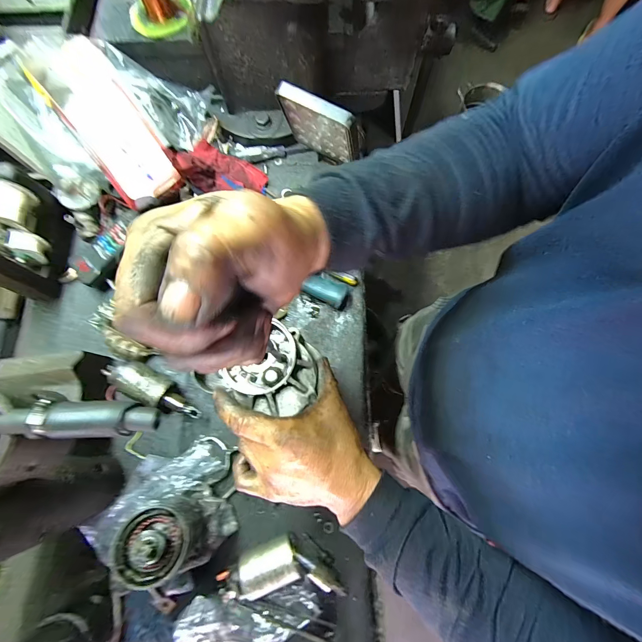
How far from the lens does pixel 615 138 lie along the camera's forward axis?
0.177m

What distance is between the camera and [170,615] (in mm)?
412

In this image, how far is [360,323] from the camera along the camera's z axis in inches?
21.01

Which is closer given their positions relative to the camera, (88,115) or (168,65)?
(88,115)

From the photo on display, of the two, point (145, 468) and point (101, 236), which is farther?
point (101, 236)

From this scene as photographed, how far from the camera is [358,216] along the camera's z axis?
0.202 meters

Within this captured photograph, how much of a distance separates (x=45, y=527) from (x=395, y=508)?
0.382 meters

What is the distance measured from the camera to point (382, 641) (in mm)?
444

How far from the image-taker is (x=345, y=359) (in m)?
0.522

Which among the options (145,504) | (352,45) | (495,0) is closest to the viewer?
(145,504)

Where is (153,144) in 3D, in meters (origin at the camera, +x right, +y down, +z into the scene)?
(-0.256, -0.271, 0.480)

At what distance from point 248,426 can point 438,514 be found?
182mm

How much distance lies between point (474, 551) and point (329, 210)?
0.289 metres

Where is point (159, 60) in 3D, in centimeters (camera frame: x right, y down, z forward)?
(-26.4, -42.6, 51.0)

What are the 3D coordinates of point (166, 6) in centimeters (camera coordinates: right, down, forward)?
(-24.0, -48.8, 48.4)

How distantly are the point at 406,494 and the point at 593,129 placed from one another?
0.302m

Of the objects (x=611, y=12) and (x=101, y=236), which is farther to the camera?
(x=611, y=12)

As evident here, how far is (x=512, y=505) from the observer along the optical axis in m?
0.222

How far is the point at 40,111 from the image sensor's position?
0.487 metres

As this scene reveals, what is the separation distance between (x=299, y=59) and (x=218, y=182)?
0.231 metres

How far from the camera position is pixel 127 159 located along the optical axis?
0.484m

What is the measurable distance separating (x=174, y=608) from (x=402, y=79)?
0.884m

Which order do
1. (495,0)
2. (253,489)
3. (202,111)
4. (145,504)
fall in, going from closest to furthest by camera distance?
1. (253,489)
2. (145,504)
3. (202,111)
4. (495,0)
